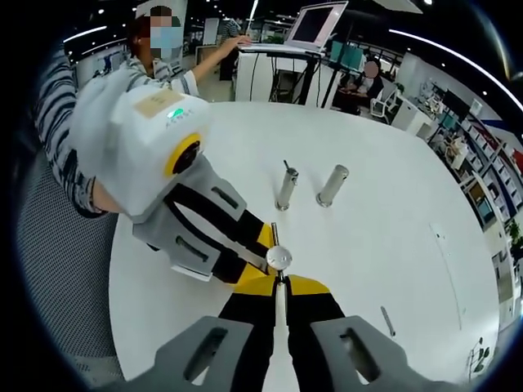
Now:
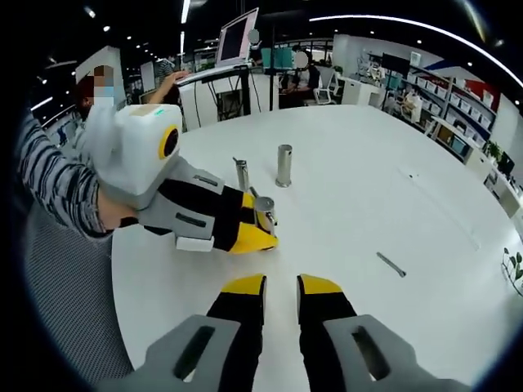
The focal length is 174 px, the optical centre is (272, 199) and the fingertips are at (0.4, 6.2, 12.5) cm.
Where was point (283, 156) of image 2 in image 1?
[336, 178]
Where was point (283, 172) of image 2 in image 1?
[328, 191]
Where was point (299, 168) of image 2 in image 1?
[344, 191]
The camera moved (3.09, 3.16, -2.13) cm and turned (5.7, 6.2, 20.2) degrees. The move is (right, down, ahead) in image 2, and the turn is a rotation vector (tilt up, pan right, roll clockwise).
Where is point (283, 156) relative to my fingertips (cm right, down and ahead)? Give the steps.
In image 1: (336, 178)
Lens distortion: too large to triangulate
Estimated depth: about 23.2 cm
Right of the camera: about 1.5 cm
Down from the camera: about -5.9 cm
Offset = (right, down, depth) - fingertips = (1.5, -5.9, 23.2) - (0.4, 6.2, 12.5) = (1.1, -12.1, 10.7) cm
Is that point where the fingertips would close? no
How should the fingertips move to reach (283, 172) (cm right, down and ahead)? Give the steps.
In image 1: (328, 191)
Lens distortion: too large to triangulate
Estimated depth: about 25.2 cm
Right of the camera = (x - centre x) * depth / focal length = (283 - 272) * 25.2 / 174 = 1.6 cm
Down from the camera = (y - centre y) * depth / focal length = (172 - 199) * 25.2 / 174 = -3.9 cm
Offset = (right, down, depth) - fingertips = (1.6, -3.9, 25.2) - (0.4, 6.2, 12.5) = (1.2, -10.1, 12.7) cm
Is that point where the fingertips would close? no
